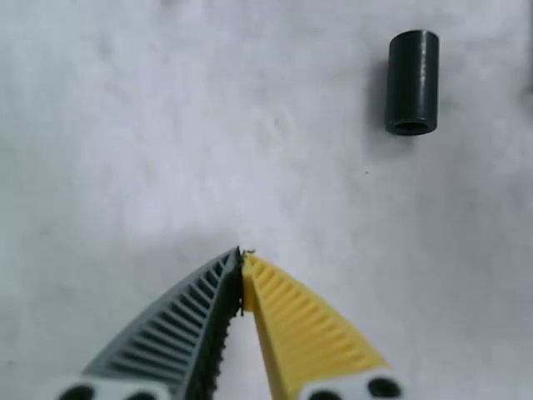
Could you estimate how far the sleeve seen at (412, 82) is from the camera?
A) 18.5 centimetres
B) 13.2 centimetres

B

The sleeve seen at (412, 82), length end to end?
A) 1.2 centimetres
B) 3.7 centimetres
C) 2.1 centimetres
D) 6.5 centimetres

B

